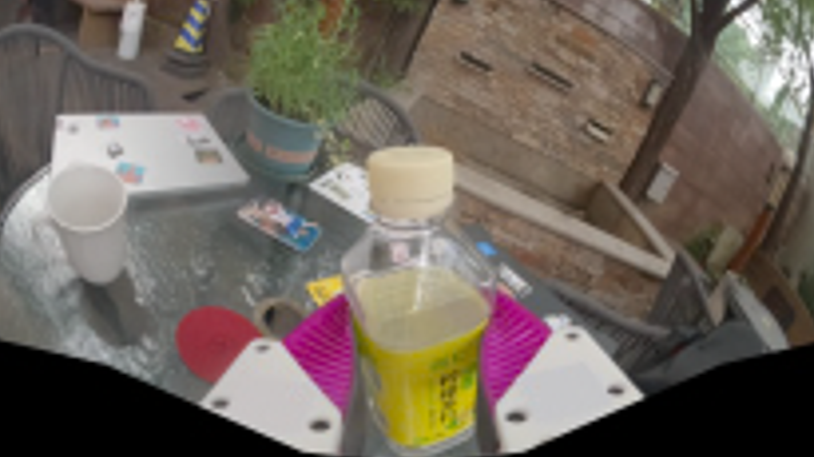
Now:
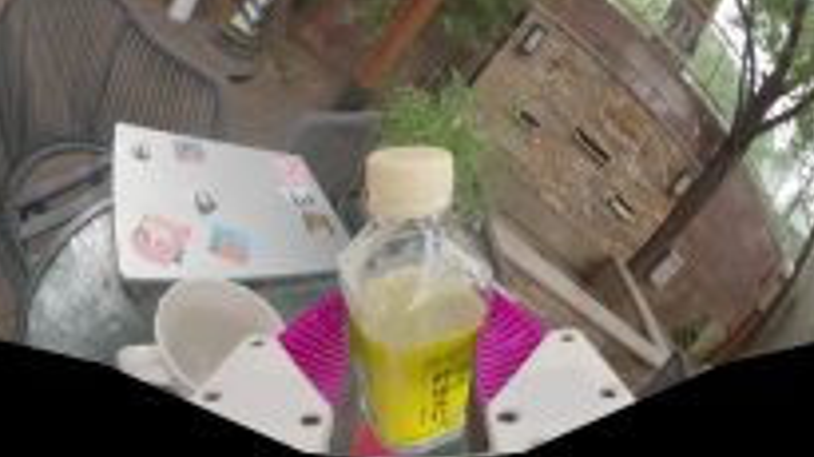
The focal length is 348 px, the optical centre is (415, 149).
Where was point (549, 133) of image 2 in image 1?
[505, 73]
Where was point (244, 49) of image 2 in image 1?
[193, 68]
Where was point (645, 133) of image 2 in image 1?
[601, 52]
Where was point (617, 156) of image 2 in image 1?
[579, 81]
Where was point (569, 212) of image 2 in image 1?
[546, 146]
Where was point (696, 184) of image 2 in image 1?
[669, 92]
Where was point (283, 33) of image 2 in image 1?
[228, 44]
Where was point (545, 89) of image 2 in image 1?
[490, 32]
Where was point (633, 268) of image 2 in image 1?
[626, 188]
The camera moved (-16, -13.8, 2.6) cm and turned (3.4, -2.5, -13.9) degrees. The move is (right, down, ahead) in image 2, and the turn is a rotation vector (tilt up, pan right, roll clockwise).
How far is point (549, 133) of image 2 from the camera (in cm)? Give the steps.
Same point in image 1: (505, 73)
Lens distortion: too large to triangulate
Depth by eye ~ 313.9 cm
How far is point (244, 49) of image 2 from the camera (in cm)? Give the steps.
Same point in image 1: (193, 68)
Lens distortion: too large to triangulate
Depth by eye ~ 254.7 cm
